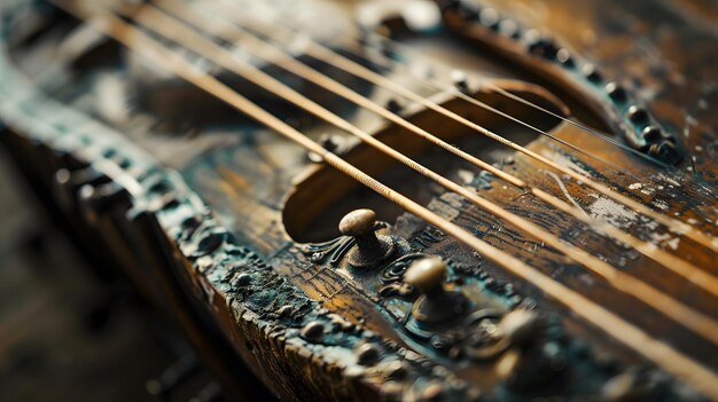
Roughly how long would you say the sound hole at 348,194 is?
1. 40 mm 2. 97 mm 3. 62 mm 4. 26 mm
2

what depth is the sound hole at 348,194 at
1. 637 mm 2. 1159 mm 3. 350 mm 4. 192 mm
3

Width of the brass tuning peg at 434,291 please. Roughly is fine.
17 mm

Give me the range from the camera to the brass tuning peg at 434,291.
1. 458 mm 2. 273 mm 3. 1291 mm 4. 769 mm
2

